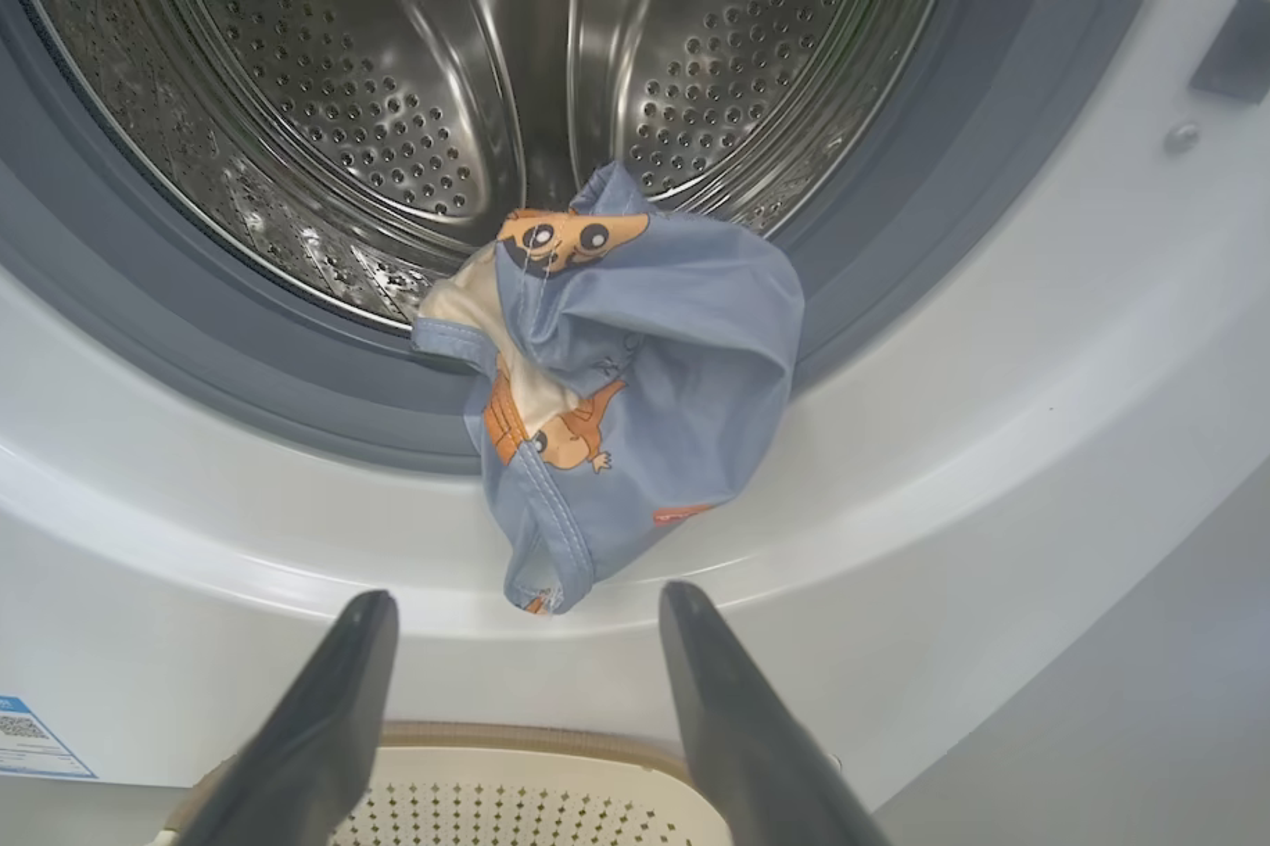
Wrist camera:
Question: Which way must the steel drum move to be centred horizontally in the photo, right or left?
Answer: Right.

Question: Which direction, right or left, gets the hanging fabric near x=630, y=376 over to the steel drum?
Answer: Left.

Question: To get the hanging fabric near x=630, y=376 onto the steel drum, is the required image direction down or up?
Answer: Up.

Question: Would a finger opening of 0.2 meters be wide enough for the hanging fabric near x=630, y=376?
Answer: Yes.

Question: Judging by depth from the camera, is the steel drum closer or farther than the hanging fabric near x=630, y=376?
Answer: Farther.

